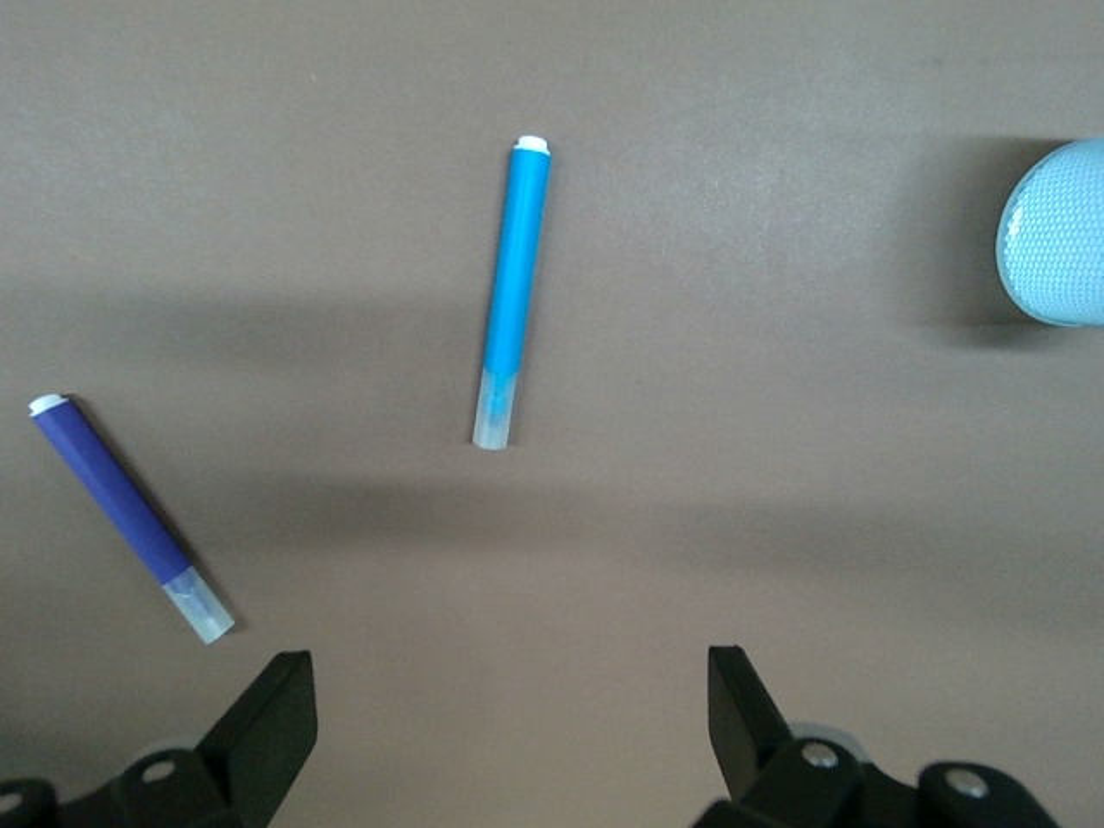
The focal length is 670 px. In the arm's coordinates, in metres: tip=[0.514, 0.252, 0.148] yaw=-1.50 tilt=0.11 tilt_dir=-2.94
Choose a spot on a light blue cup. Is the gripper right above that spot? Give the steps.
Light blue cup: pixel (1053, 223)
Where the gripper would land: (524, 472)
Offset right in the image ≈ 0.212 m
Offset up in the image ≈ 0.110 m
Image right, in the arm's axes = (cos(yaw), sin(yaw)) = (cos(-1.50), sin(-1.50)) = (0.071, -0.997)
Image up, in the arm's axes = (-sin(yaw), cos(yaw)) = (0.997, 0.071)
Move = offset right × image right + offset up × image up = 0.212 × (0.071, -0.997) + 0.110 × (0.997, 0.071) = (0.125, -0.204) m
New position = tip + move = (0.514, 0.252) + (0.125, -0.204) = (0.639, 0.048) m
Distance to move = √(0.125² + (-0.204)²) = 0.239 m
Lined up (within 0.02 m)? 0.239 ≥ 0.02, so no
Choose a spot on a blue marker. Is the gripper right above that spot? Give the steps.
Blue marker: pixel (56, 414)
Where the gripper would land: (524, 472)
Offset right in the image ≈ -0.201 m
Offset up in the image ≈ 0.033 m
Image right, in the arm's axes = (cos(yaw), sin(yaw)) = (cos(-1.50), sin(-1.50)) = (0.071, -0.997)
Image up, in the arm's axes = (-sin(yaw), cos(yaw)) = (0.997, 0.071)
Move = offset right × image right + offset up × image up = -0.201 × (0.071, -0.997) + 0.033 × (0.997, 0.071) = (0.019, 0.203) m
New position = tip + move = (0.514, 0.252) + (0.019, 0.203) = (0.533, 0.455) m
Distance to move = √(0.019² + 0.203²) = 0.204 m
Lined up (within 0.02 m)? 0.204 ≥ 0.02, so no
